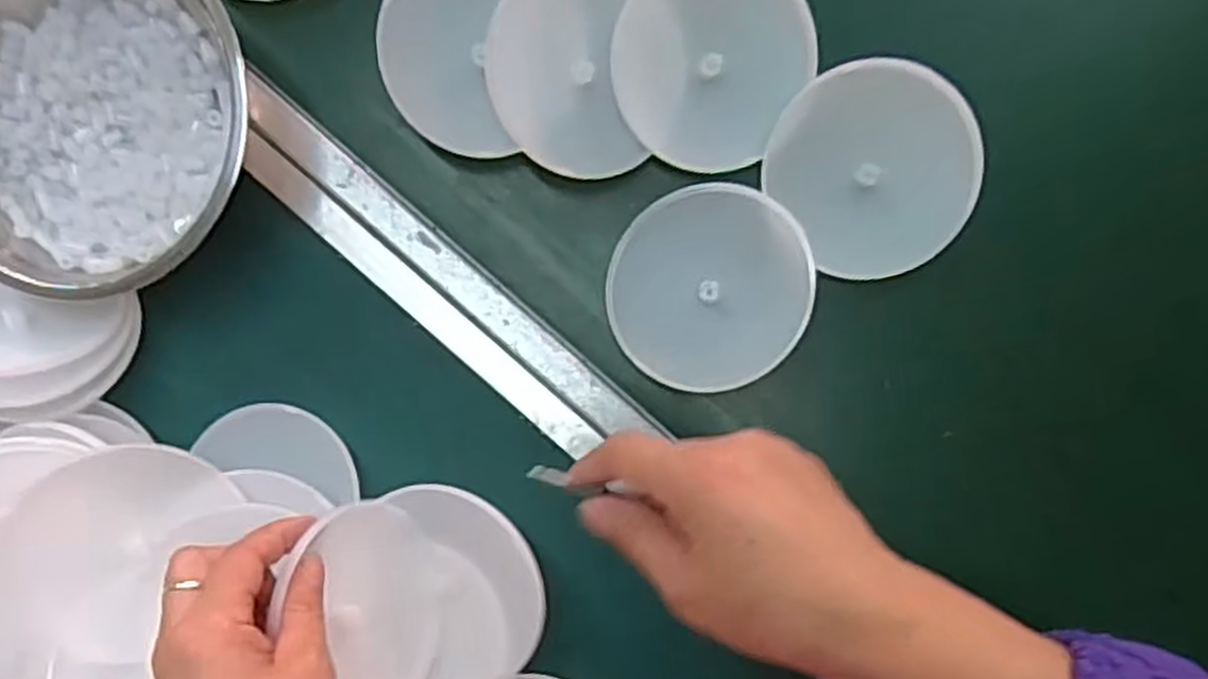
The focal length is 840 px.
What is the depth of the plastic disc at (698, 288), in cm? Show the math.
Edge pixels: (604, 288), (816, 288)
Actual size ≈ 11.9 cm
Size in pixels = 816 − 604 = 212 px
Distance = focal length × actual size ÷ size in pixels = 840 × 11.9 ÷ 212 = 47.2 cm
